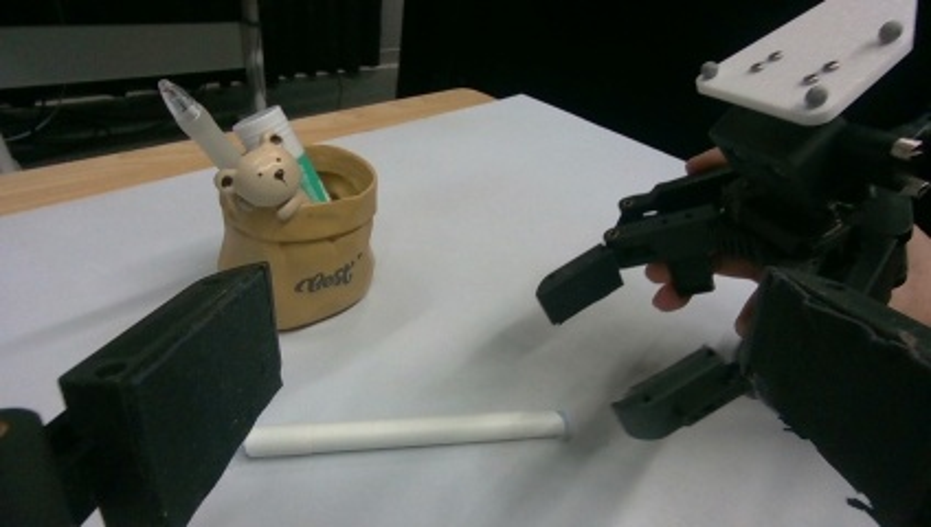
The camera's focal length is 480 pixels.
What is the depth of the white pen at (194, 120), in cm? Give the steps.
True size ≈ 4.2 cm
Edge pixels: (158, 82), (236, 165)
Size in pixels = √((236 − 158)² + (165 − 82)²) = 114 px
Depth = focal length × true size / size in pixels = 480 × 4.2 / 114 = 17.7 cm
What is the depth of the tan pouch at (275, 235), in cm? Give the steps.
True size ≈ 7.0 cm
Edge pixels: (225, 234), (368, 239)
Size in pixels = √((368 − 225)² + (239 − 234)²) = 143 px
Depth = focal length × true size / size in pixels = 480 × 7.0 / 143 = 23.5 cm
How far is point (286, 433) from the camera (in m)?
0.20
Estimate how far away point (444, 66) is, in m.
1.50
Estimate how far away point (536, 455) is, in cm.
22.5
